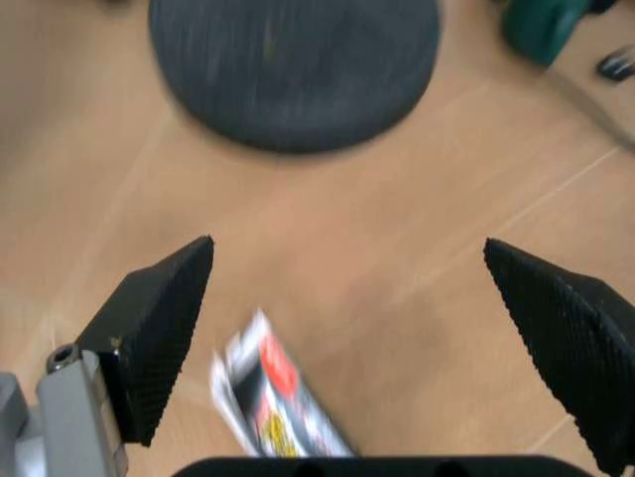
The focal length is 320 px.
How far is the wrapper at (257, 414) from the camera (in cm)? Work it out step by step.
True size ≈ 7.5 cm
Edge pixels: (232, 431), (305, 384)
Apparent size = √((305 - 232)² + (431 - 384)²) = 87 px
Distance from the camera = focal length · true size / apparent size = 320 · 7.5 / 87 = 27.6 cm
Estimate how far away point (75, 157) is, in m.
0.40
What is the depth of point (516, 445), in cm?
29.4
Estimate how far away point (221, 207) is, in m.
0.38
